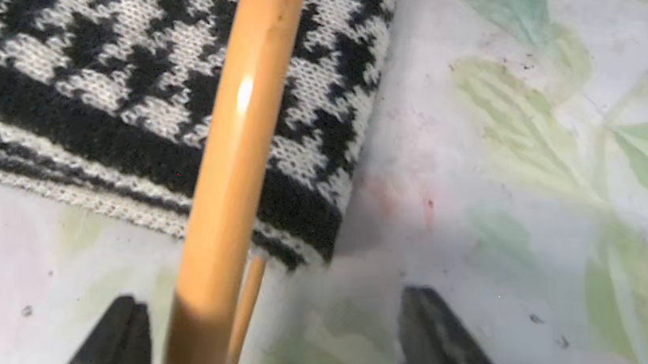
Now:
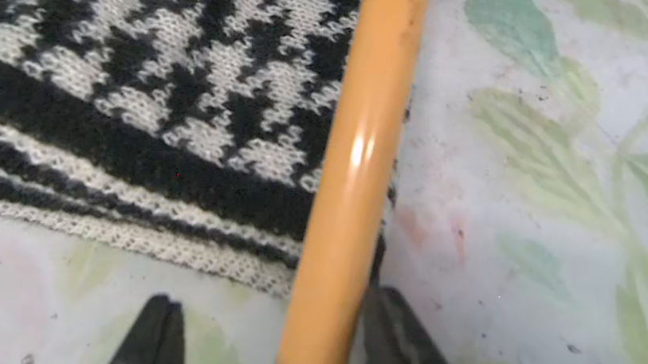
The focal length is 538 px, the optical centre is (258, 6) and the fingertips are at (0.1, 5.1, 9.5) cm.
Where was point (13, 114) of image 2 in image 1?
out of view
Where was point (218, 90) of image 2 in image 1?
[179, 69]
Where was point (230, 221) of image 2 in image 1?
[181, 193]
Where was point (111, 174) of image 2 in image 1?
[69, 151]
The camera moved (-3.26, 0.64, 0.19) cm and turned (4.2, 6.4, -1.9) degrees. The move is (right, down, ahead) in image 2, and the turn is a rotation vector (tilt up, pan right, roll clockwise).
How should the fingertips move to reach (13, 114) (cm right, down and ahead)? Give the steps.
Same point in image 1: out of view, so can't triangulate
Depth by eye ≈ 15.4 cm
Right of the camera ≈ -7.0 cm
Down from the camera ≈ 2.9 cm
Offset = (right, down, depth) − fingertips = (-7.0, 2.9, 15.4) − (0.1, 5.1, 9.5) = (-7.1, -2.2, 5.9) cm
Between the fingers? no
